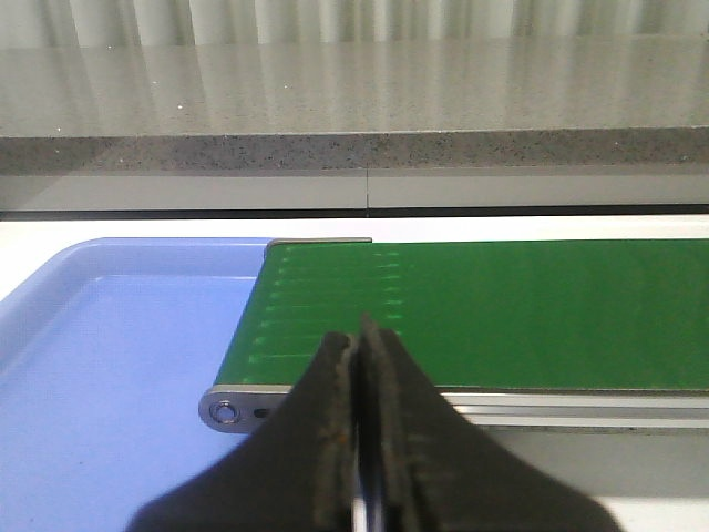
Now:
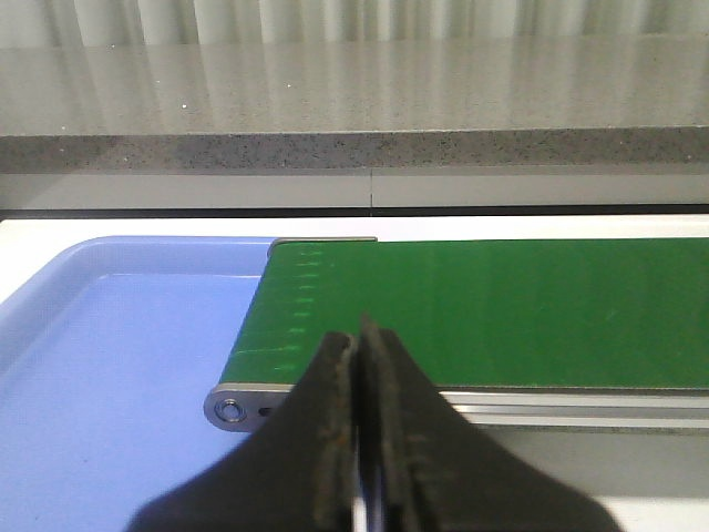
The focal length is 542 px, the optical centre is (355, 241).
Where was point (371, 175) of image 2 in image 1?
[367, 176]
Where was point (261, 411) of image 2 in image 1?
[257, 413]
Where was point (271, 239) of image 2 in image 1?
[267, 241]
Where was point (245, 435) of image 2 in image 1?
[241, 436]
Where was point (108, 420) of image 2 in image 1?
[103, 422]
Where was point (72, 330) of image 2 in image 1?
[67, 332]
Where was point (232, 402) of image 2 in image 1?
[226, 404]
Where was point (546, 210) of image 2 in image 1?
[542, 210]
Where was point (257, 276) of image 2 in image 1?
[252, 277]
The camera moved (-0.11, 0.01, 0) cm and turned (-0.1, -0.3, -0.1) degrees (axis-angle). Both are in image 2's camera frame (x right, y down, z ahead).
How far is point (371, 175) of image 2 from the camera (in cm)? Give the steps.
In image 1: (367, 176)
Lens distortion: small
Without the rotation = (367, 176) rotated by (0.1, 0.3, 0.1) degrees = (370, 175)
Parallax in x = 370 - 371 = -1 px, too small to triangulate
Depth: about 57.4 cm
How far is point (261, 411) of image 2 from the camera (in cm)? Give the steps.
In image 1: (257, 413)
Lens distortion: small
Without the rotation = (257, 413) rotated by (0.1, 0.3, 0.1) degrees = (260, 412)
Parallax in x = 260 - 261 = -1 px, too small to triangulate
Depth: about 27.5 cm
